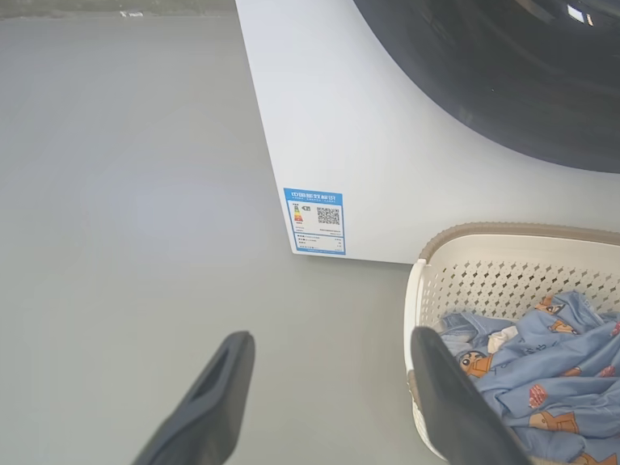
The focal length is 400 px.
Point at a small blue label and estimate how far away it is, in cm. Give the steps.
Location: (314, 207)
Edges: (291, 223), (343, 220)
Size in pixels = √((343 - 291)² + (223 - 220)²) = 52 px
True size ≈ 6.4 cm
Depth = focal length × true size / size in pixels = 400 × 6.4 / 52 = 49.2 cm
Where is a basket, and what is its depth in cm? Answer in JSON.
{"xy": [490, 268], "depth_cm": 43.7}
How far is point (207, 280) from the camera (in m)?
0.541
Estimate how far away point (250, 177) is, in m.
0.644
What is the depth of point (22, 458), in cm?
41.7
